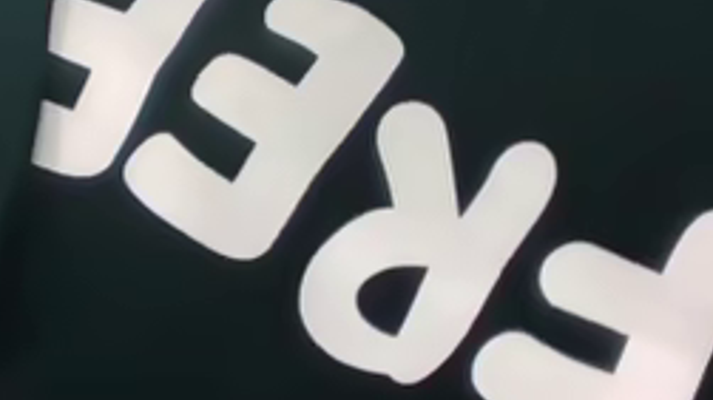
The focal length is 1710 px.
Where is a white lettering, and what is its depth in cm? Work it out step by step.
Position in the image: (399, 217)
Edge pixels: (362, 214), (496, 281)
Size in pixels = √((496 − 362)² + (281 − 214)²) = 150 px
Actual size ≈ 2.7 cm
Distance from the camera = focal length × actual size ÷ size in pixels = 1710 × 2.7 ÷ 150 = 30.8 cm
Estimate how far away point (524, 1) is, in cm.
31.6
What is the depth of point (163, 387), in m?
0.30
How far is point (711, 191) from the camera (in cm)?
28.8
